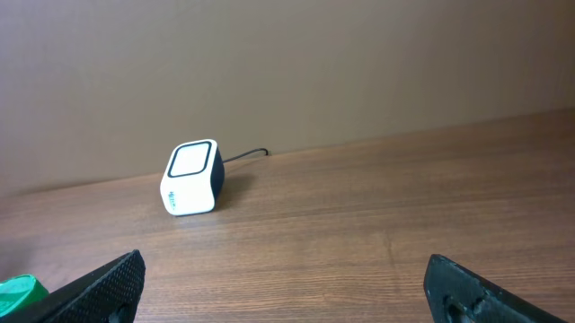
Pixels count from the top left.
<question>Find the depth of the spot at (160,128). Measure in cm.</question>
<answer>Somewhere near 64.0 centimeters.</answer>
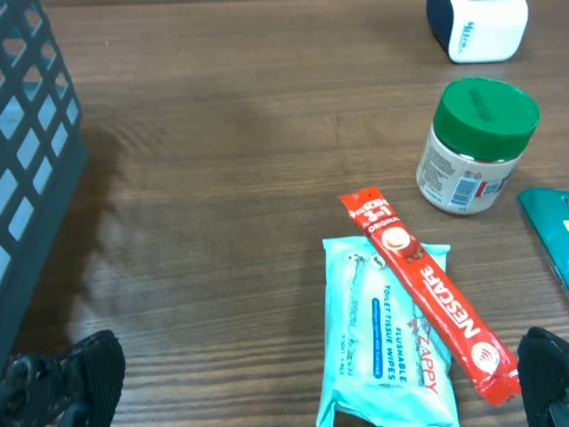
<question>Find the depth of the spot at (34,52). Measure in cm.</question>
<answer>Somewhere near 25.6 centimeters.</answer>
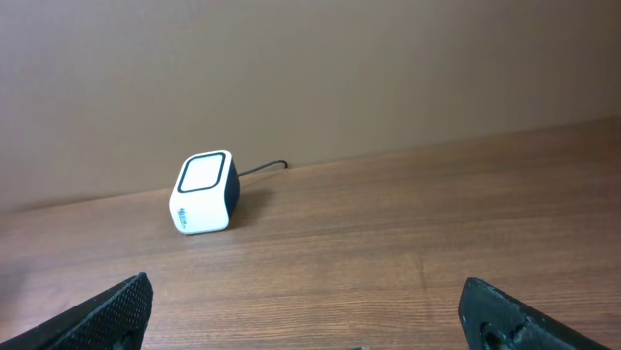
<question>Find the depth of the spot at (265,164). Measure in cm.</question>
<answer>Somewhere near 64.8 centimeters.</answer>
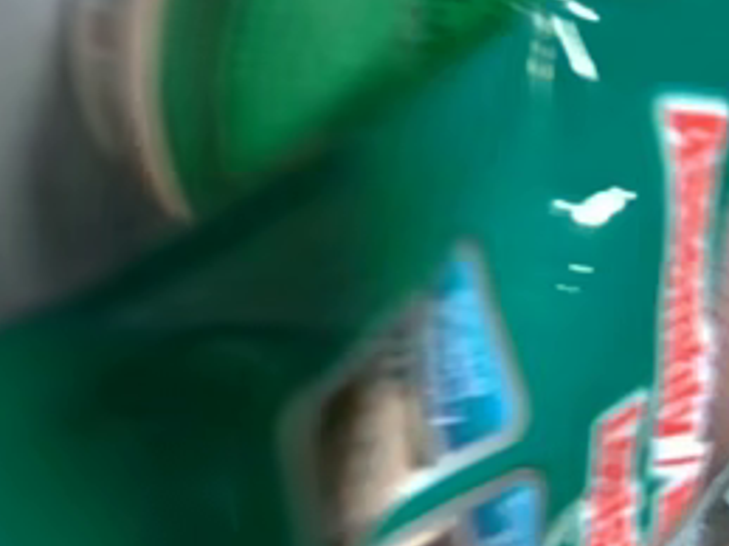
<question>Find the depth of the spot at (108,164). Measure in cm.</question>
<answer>Somewhere near 15.2 centimeters.</answer>
